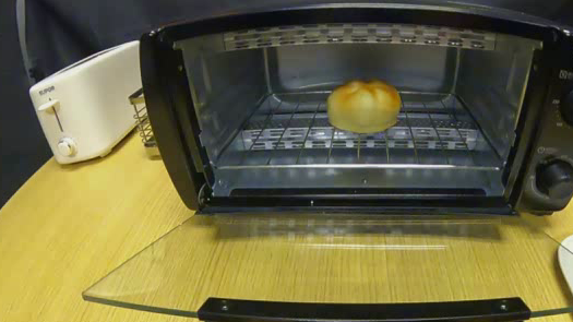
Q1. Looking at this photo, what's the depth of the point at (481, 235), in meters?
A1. Approx. 0.236 meters.

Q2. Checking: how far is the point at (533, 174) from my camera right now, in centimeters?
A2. Approx. 20.4 centimeters.

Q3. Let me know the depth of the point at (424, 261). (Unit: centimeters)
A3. Approx. 22.5 centimeters.

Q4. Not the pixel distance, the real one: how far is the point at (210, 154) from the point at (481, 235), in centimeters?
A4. Approx. 23.7 centimeters.

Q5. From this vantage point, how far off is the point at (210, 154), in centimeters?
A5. Approx. 29.5 centimeters.

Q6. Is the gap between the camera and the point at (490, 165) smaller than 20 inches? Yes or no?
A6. Yes.

